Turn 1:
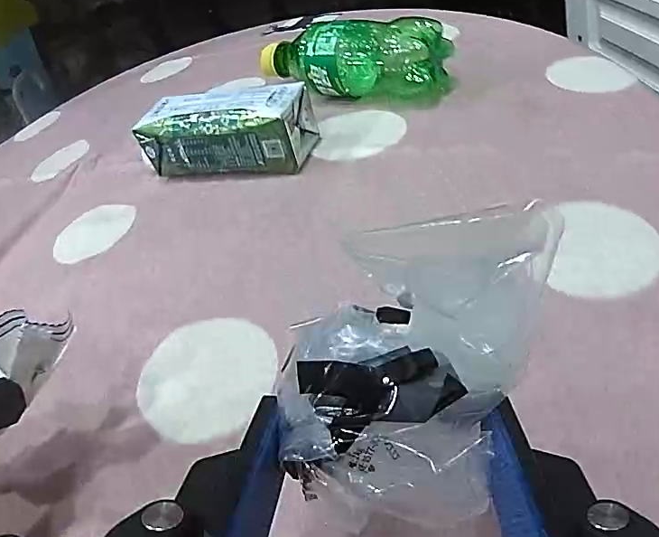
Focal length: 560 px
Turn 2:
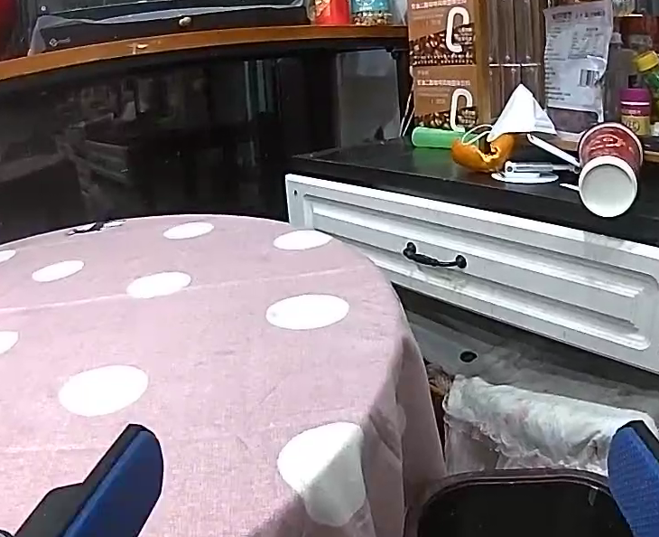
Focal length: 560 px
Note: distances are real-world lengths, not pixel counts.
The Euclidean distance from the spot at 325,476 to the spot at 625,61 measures 78cm.
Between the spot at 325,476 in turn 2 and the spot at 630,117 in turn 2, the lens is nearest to the spot at 325,476 in turn 2.
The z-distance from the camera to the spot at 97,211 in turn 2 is 195cm.
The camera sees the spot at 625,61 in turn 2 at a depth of 74cm.
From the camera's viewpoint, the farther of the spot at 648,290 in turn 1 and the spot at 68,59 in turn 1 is the spot at 68,59 in turn 1.
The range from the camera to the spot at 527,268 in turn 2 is 67cm.
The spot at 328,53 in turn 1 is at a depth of 39cm.
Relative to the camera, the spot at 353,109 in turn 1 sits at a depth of 41cm.
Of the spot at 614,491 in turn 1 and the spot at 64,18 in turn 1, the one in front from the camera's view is the spot at 614,491 in turn 1.
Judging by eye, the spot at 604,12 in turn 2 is 69cm from the camera.
